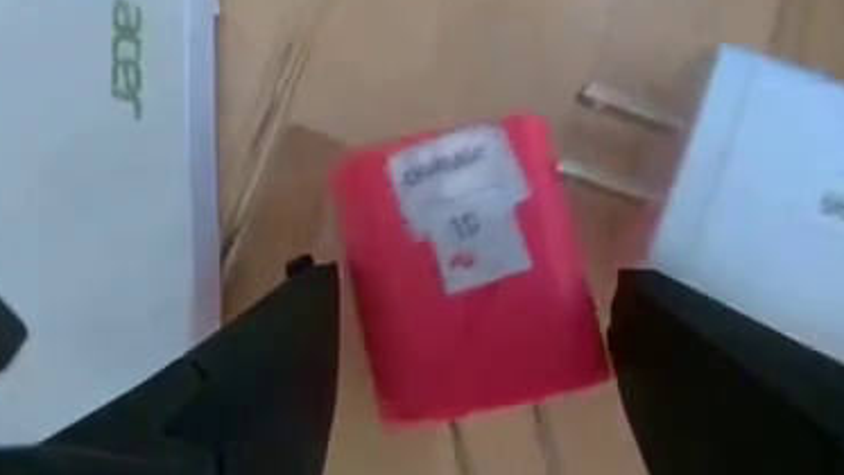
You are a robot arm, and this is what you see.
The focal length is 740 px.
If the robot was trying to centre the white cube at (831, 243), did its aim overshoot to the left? Yes.
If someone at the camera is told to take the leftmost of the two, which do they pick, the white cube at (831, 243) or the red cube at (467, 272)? The red cube.
